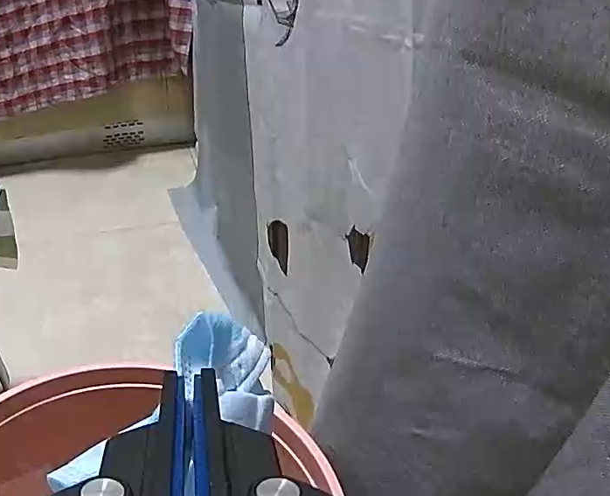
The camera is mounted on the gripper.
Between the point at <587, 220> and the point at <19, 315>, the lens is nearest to the point at <587, 220>.
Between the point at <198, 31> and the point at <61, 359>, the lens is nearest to the point at <61, 359>.
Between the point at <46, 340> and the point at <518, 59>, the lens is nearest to the point at <518, 59>.
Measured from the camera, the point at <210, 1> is 72.1 centimetres away.
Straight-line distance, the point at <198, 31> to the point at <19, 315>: 60.3 centimetres.
